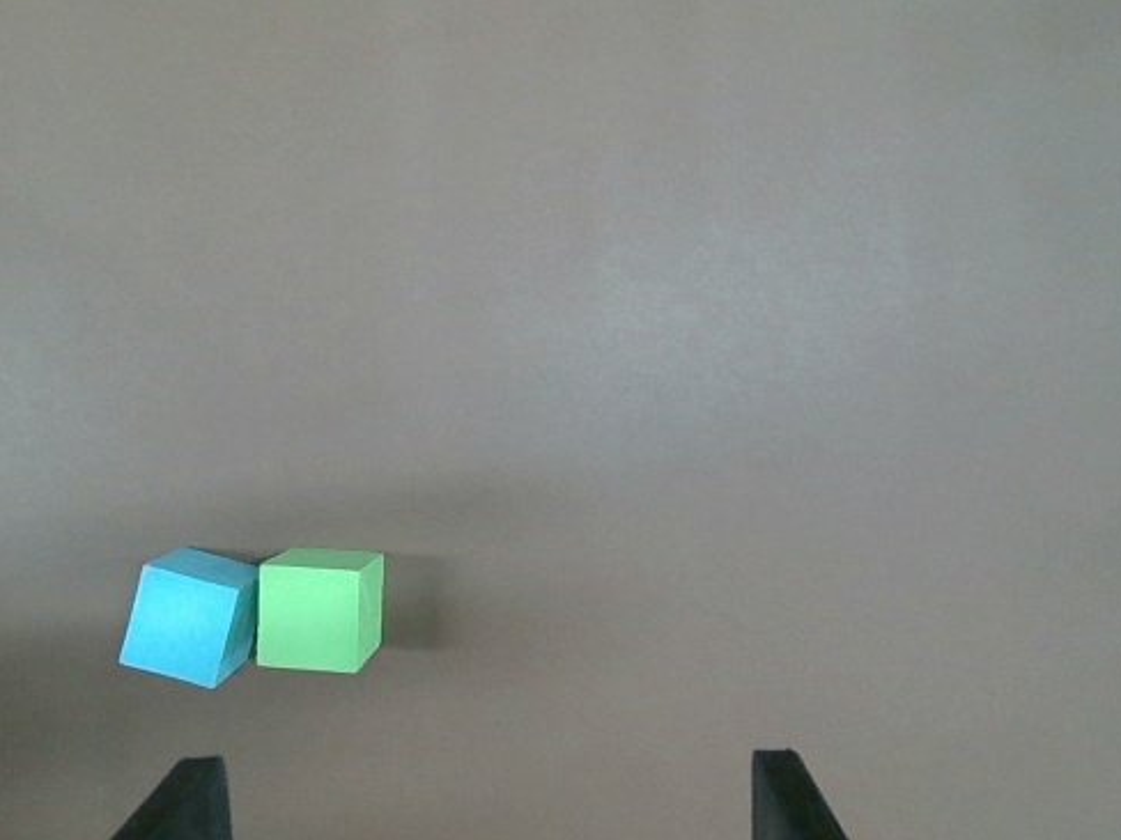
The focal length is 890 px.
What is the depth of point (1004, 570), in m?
0.569
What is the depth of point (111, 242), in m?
0.565
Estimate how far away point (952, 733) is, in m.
0.575
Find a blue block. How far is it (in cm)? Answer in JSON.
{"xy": [191, 627], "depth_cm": 51.6}
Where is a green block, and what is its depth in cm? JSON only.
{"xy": [320, 611], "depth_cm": 51.2}
